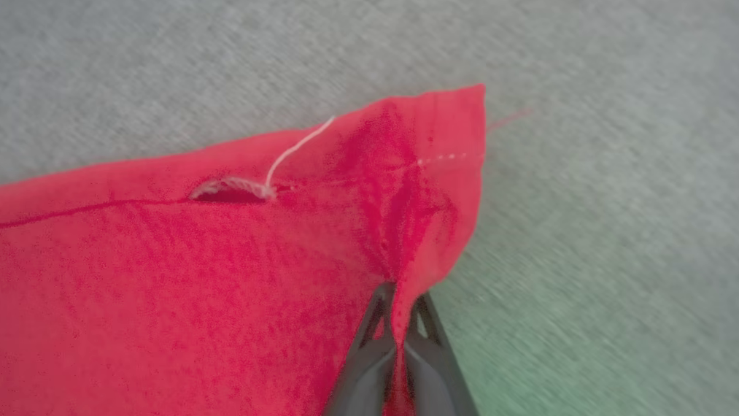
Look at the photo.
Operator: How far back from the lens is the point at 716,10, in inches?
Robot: I'd say 4.2 inches.
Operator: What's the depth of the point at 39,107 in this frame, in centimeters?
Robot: Roughly 11.3 centimeters from the viewpoint.
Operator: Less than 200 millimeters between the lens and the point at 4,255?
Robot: Yep.
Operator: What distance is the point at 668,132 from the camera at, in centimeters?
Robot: Looks like 10.4 centimeters.
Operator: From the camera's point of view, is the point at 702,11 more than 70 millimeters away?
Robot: Yep.
